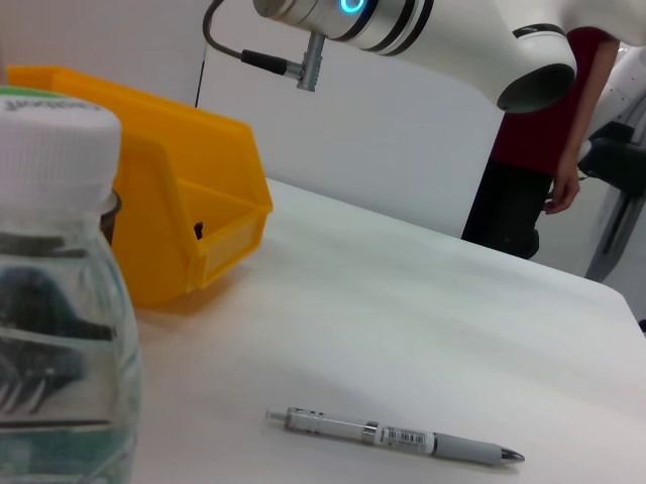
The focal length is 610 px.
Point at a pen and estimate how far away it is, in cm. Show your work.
Pixel: (394, 437)
Edge pixels: (266, 415), (522, 460)
Span in the image = √((522 − 266)² + (460 − 415)²) = 260 px
Real span ≈ 14.9 cm
Distance = focal length × real span / span in the image = 610 × 14.9 / 260 = 35.0 cm
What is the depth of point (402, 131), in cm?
79.6
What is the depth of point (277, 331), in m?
0.440
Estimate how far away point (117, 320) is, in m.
0.143
